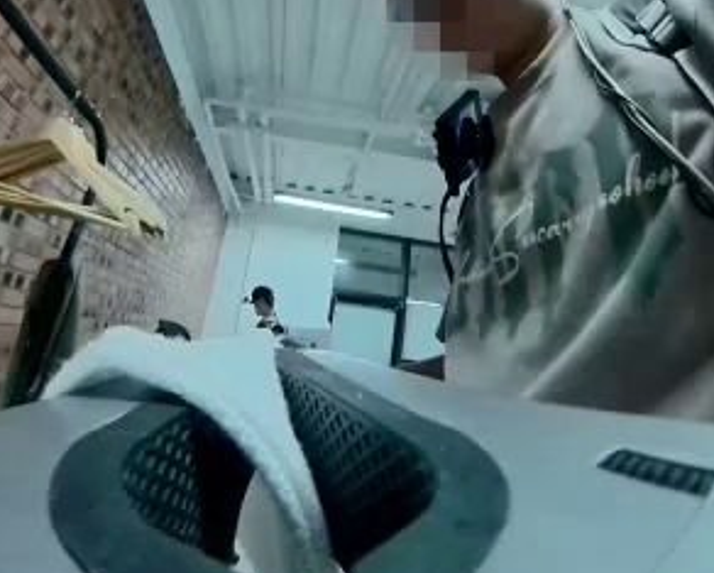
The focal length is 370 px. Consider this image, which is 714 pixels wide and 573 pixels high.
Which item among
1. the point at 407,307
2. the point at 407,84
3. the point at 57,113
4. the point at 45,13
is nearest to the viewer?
the point at 45,13

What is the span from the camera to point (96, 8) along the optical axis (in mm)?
821

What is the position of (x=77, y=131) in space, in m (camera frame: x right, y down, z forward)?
(-0.476, -0.244, 0.474)

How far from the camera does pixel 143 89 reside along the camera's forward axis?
136.2 centimetres

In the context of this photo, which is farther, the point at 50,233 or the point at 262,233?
the point at 262,233

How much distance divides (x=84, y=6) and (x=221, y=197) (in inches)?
114.86

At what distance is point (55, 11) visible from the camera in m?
0.64

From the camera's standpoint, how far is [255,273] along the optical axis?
13.434 ft

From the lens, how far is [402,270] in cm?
477.2

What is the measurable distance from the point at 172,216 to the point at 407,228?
303.2 cm

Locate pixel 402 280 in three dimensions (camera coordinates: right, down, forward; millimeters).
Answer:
(560, -68, 4756)

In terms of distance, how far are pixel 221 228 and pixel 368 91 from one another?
2453 millimetres

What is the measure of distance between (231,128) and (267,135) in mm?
296

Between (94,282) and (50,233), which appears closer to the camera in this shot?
(50,233)

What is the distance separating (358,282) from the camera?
464.3cm

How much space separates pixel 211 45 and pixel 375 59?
1114 mm

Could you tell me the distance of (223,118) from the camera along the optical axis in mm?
2487

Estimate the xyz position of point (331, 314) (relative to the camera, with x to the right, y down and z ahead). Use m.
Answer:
(-0.297, 0.338, 4.528)

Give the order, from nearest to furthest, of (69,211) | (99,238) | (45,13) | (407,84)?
(69,211), (45,13), (99,238), (407,84)

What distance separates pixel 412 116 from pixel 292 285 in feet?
7.53

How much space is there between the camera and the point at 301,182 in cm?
400.6

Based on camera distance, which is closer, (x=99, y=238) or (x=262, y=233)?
(x=99, y=238)

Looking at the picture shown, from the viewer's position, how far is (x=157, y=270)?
220.5cm
